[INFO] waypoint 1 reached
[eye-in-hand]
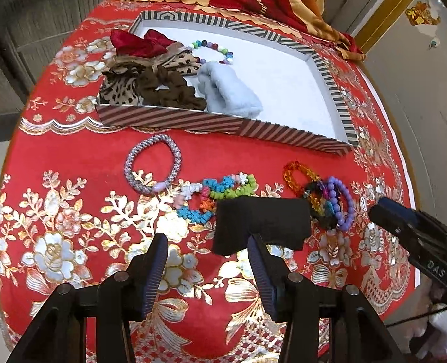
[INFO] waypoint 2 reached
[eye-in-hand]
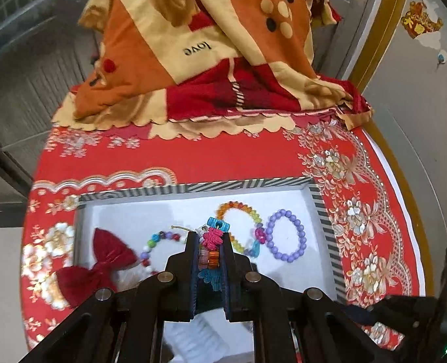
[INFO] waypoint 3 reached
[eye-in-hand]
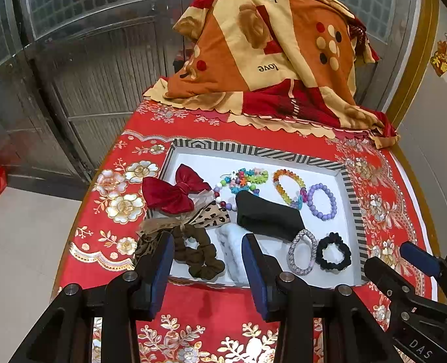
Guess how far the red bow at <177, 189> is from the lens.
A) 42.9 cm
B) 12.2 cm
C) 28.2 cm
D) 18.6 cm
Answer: C
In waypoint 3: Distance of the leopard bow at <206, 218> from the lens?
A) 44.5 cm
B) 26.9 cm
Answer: B
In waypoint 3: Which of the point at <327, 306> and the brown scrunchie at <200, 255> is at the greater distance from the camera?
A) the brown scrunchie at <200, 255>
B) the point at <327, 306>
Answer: A
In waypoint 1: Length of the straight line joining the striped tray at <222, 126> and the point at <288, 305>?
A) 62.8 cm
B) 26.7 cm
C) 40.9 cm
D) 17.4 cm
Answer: D
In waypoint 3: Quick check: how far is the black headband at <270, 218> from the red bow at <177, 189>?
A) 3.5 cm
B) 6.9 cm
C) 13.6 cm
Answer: C
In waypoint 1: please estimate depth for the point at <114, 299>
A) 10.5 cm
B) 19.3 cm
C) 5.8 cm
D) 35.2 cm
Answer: C
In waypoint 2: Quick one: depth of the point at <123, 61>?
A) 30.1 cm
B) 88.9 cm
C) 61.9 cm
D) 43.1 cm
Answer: A
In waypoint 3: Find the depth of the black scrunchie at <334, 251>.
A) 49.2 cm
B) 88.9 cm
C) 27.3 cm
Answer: C
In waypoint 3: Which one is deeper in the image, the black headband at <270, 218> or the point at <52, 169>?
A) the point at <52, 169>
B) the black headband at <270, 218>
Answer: A
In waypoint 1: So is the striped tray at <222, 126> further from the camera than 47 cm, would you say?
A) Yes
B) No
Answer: B
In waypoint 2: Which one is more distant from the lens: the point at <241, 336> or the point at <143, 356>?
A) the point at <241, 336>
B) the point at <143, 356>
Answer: A
